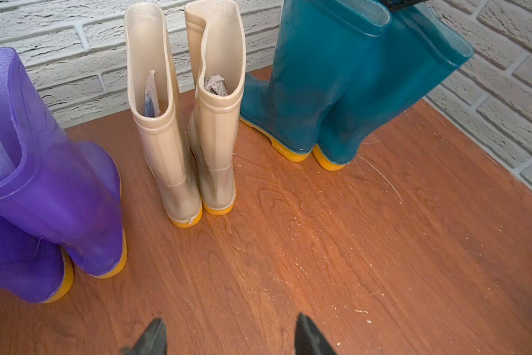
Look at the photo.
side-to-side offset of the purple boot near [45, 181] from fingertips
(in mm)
144 left
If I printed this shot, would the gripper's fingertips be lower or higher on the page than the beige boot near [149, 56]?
lower
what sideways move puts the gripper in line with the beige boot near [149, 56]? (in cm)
9.7 left
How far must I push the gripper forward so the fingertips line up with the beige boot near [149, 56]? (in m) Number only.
0.274
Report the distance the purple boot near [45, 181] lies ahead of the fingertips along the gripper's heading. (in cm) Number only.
12.0
